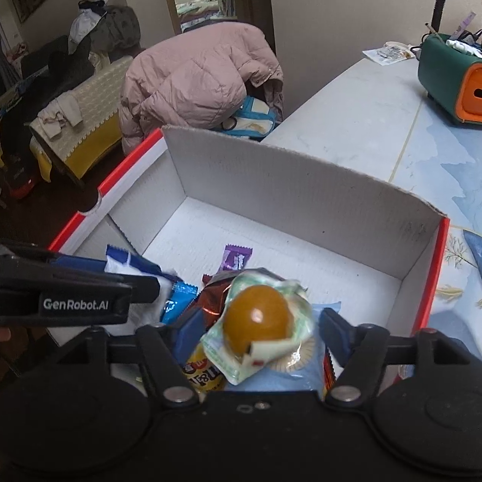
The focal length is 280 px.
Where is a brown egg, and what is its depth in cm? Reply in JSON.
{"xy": [257, 314], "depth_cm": 13.0}
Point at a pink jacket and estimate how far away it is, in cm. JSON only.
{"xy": [190, 79], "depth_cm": 71.4}
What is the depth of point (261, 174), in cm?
24.9
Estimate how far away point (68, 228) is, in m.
0.201
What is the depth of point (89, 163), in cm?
137.2
